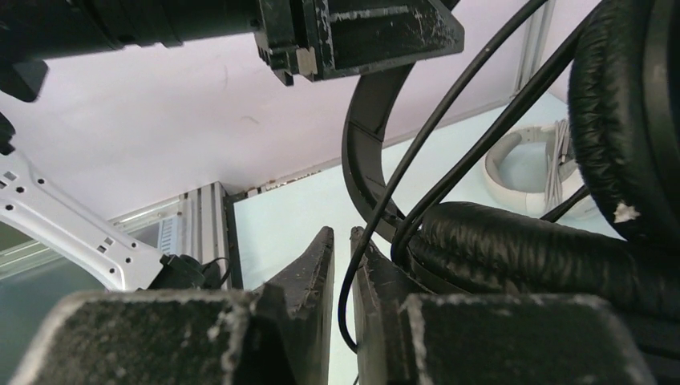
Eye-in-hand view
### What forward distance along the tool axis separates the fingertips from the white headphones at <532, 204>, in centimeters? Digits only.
22.5

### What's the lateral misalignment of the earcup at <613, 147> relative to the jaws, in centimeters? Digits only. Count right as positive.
+5.8

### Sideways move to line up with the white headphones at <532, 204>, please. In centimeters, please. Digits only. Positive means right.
+27.7

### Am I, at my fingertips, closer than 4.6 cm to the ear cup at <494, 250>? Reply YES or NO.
NO

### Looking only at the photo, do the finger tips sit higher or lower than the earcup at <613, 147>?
lower

